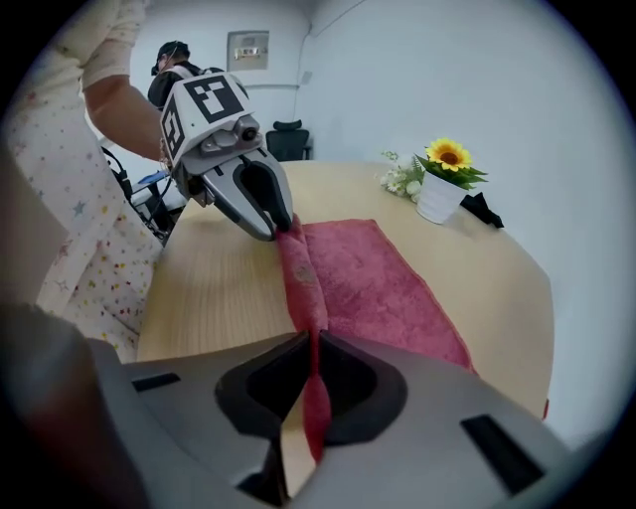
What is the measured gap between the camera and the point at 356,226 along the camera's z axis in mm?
251

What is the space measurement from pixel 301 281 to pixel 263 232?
0.218ft

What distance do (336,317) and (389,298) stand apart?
0.065 metres

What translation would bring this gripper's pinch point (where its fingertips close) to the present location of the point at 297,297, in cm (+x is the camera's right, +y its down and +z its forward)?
(-1.1, -1.4, 3.6)

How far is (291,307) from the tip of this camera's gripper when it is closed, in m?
0.038

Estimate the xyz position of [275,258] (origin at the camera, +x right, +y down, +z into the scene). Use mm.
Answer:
(-52, 2, 188)

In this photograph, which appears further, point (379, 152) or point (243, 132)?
point (379, 152)

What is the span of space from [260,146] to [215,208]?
191 mm

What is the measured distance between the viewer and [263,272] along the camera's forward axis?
0.171m

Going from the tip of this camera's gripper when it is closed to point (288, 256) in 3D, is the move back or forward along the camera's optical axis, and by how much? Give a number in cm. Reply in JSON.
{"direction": "forward", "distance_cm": 6.1}

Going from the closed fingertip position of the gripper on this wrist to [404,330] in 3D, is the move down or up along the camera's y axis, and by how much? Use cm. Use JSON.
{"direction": "down", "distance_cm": 2.0}

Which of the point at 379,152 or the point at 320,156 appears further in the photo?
the point at 320,156

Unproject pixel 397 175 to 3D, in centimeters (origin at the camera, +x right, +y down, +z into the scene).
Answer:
(22.5, -22.7, 35.6)

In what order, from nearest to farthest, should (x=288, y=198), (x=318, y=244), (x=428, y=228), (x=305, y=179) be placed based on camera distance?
(x=288, y=198) < (x=318, y=244) < (x=428, y=228) < (x=305, y=179)

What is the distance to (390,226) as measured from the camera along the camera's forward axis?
26.3 cm

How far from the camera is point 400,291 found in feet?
0.529

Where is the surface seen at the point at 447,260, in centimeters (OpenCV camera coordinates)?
(22.0, 0.6, 20.6)

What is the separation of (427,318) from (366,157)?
1.190 meters

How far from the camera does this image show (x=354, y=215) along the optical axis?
0.920 ft

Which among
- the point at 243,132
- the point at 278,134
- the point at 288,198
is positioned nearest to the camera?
the point at 243,132

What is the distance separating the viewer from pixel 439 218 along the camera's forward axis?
0.916 ft

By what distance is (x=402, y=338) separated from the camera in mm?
123

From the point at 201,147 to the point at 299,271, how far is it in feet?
0.533

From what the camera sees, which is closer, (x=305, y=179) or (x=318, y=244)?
(x=318, y=244)

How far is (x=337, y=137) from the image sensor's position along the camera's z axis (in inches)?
46.46

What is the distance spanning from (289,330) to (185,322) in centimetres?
11.0

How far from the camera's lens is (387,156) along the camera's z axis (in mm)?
386
